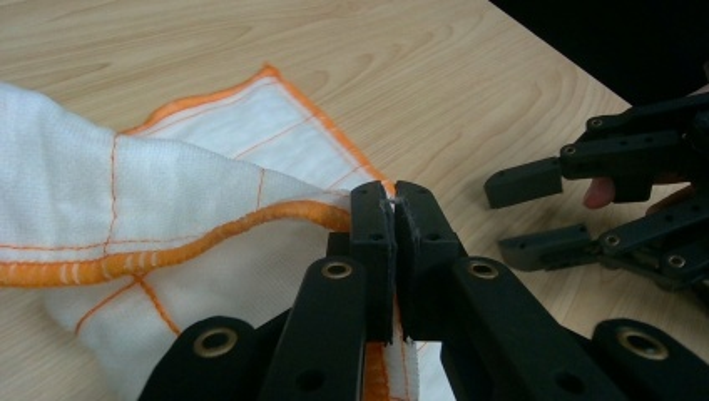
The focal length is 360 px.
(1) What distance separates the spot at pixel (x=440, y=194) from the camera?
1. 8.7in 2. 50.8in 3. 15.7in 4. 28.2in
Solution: 1
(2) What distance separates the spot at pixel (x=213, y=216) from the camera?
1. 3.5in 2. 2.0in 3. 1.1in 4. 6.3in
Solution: 4
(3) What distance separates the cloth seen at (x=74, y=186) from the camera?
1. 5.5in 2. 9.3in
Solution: 1
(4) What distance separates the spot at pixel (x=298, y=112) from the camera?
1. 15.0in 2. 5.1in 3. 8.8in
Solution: 3
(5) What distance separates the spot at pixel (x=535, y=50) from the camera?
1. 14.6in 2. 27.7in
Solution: 1
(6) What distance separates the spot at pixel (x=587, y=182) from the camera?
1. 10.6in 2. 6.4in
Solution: 1
